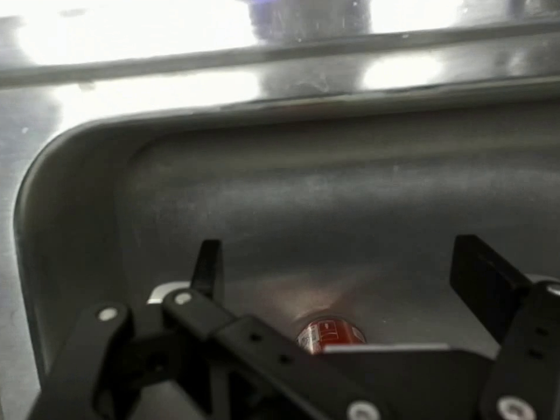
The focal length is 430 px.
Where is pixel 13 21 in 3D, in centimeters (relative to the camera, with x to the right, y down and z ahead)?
(-9.3, -6.6, 14.3)

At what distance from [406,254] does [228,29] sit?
209mm

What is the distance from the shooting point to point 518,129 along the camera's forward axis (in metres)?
0.28

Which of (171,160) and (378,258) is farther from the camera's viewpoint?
(378,258)

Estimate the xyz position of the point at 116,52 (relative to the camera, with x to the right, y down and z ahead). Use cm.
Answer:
(-5.8, -5.5, 14.8)

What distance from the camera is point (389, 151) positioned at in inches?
11.17

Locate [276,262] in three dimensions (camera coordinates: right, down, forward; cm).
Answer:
(-0.3, 3.7, 30.0)

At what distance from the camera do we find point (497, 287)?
0.13m

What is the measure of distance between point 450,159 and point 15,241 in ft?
0.83

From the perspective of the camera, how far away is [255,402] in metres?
0.09

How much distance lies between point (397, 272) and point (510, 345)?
0.22 metres

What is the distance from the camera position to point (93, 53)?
0.15m

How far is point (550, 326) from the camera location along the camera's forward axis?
3.81 inches

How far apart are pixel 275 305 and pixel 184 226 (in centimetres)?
8.6

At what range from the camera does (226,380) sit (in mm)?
97

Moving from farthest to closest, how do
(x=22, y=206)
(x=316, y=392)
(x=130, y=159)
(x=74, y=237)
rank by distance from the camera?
(x=130, y=159) > (x=74, y=237) > (x=22, y=206) > (x=316, y=392)

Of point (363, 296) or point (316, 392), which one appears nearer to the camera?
point (316, 392)

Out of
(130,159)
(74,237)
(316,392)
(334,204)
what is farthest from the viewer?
(334,204)

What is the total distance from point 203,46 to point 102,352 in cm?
10.5

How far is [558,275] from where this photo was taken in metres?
0.30

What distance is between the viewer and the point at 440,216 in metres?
0.29

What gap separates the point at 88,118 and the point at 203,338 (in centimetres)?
10.8
